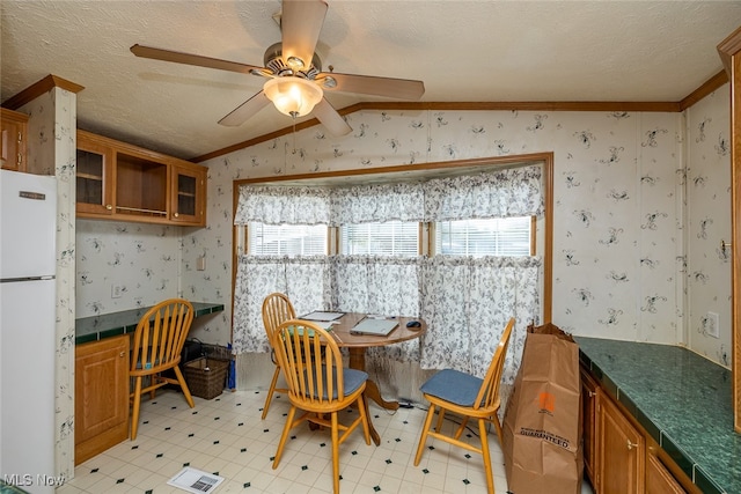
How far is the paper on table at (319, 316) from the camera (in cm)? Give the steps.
Opposite edges: (300, 316), (343, 315)
Physical size ≈ 37.0 cm
Apparent size = sqrt((343 - 300)^2 + (316 - 315)^2) = 43 px
Focal length ≈ 320 px
Depth = focal length * physical size / apparent size = 320 * 37.0 / 43 = 275.3 cm
